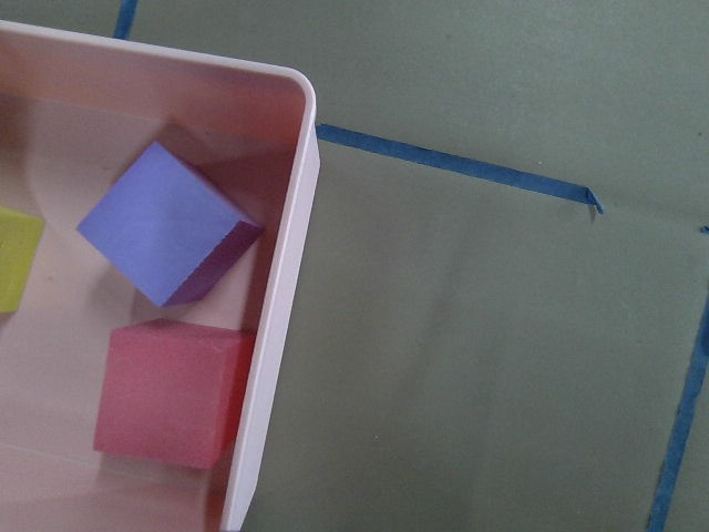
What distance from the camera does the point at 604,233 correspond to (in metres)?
0.310

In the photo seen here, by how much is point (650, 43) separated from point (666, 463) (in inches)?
10.00

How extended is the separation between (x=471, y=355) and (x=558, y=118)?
0.506 ft

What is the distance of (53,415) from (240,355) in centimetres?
14.3

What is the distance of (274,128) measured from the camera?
0.950 feet

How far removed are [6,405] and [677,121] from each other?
0.454 m

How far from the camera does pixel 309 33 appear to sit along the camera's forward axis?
320 millimetres

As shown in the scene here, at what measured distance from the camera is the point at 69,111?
326 millimetres

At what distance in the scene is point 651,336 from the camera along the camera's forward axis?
0.308 meters

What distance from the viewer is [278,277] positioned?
0.219 m

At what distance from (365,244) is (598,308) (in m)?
0.147

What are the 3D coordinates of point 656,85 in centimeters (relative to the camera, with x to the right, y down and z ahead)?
(18.2, -10.8, 30.9)

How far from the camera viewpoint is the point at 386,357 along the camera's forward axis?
316mm

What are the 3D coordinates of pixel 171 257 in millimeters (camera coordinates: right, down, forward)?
(-94, -3, 260)

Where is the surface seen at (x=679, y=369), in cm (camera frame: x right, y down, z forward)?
(19.5, 6.3, 30.7)

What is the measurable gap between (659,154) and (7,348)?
1.391 feet

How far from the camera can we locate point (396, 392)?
31.5 cm

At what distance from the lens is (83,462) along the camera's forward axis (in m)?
0.324
